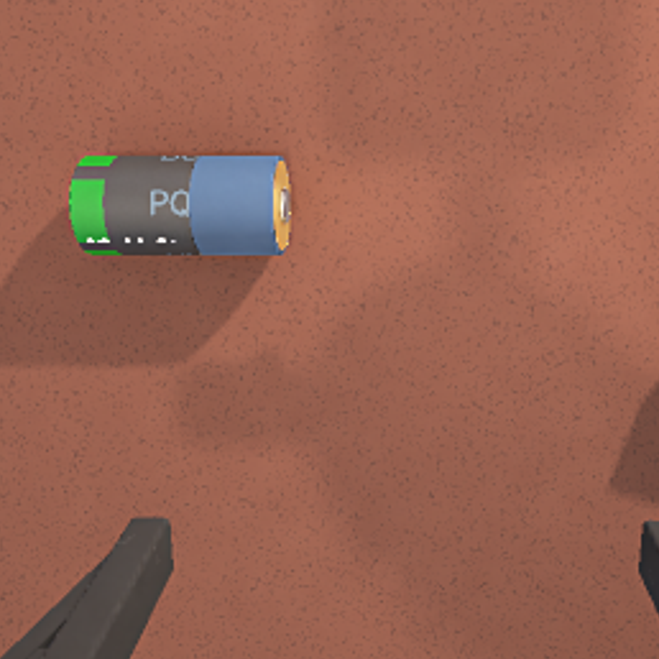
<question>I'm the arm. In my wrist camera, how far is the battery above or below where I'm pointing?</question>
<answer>1.7 inches up</answer>
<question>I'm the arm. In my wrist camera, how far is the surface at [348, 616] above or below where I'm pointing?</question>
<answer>3.5 inches down</answer>
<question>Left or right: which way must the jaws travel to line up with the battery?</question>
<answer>Left</answer>
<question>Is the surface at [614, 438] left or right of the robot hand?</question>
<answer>Right</answer>
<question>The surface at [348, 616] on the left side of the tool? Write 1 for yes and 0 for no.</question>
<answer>1</answer>
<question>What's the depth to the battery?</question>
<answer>Approximately 7.0 inches</answer>
